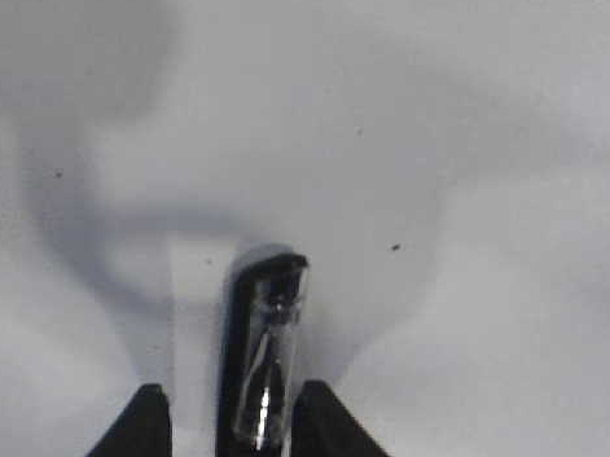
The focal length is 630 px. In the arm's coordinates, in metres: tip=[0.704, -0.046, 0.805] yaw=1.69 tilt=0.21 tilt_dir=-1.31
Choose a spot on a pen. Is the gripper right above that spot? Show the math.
Pen: at (263, 396)
Where the gripper would land: (226, 400)
Offset right in the picture: about 0.007 m
Offset up in the picture: about 0.003 m
Picture right, in the arm's axes = (cos(yaw), sin(yaw)) = (cos(1.69), sin(1.69)) = (-0.119, 0.993)
Picture up, in the arm's axes = (-sin(yaw), cos(yaw)) = (-0.993, -0.119)
Move = offset right * picture right + offset up * picture up = 0.007 * (-0.119, 0.993) + 0.003 * (-0.993, -0.119) = (-0.004, 0.007) m
New position = tip + move = (0.704, -0.046) + (-0.004, 0.007) = (0.700, -0.039) m
Length of the move = sqrt((-0.004)^2 + 0.007^2) = 0.008 m
Lined up (within 0.02 m)? 0.008 < 0.02, so yes
